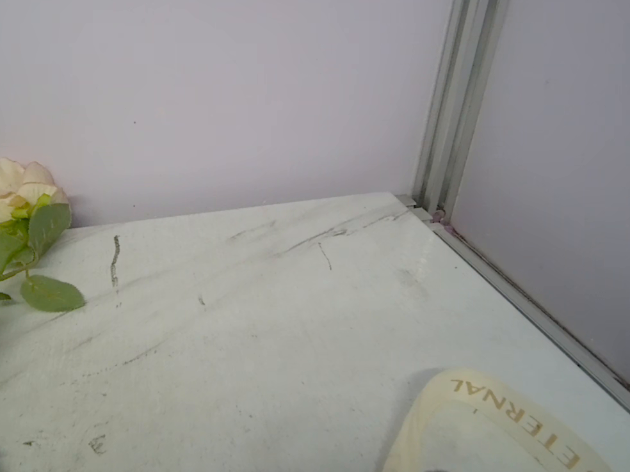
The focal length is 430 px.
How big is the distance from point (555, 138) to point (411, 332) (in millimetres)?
180

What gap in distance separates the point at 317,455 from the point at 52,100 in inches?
12.88

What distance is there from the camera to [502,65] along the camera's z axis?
16.41 inches

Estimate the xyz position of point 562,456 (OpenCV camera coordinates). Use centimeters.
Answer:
(11.6, 10.2, 24.6)

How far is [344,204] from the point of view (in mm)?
443

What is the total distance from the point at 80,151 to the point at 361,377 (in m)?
0.293

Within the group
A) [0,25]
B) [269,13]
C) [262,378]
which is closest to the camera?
[262,378]

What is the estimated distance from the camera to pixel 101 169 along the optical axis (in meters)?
0.367

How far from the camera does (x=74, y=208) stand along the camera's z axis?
371mm

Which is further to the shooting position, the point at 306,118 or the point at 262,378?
the point at 306,118

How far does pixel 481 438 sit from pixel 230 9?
33.5 centimetres

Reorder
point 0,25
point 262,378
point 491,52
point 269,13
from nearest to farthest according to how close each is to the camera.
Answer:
1. point 262,378
2. point 0,25
3. point 269,13
4. point 491,52

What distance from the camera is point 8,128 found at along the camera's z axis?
1.062 feet

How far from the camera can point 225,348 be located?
0.267 meters

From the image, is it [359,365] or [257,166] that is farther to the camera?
[257,166]

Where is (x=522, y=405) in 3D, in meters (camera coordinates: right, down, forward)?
(0.108, 0.088, 0.269)

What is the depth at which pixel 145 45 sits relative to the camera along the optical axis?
34.4 cm

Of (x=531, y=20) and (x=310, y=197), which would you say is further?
(x=310, y=197)

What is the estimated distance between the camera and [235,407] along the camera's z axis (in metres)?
0.233

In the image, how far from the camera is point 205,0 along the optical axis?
1.146 ft

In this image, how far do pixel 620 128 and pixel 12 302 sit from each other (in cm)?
42.3

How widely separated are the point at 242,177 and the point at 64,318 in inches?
8.46

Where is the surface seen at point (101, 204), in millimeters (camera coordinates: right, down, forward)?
(-204, -29, 379)
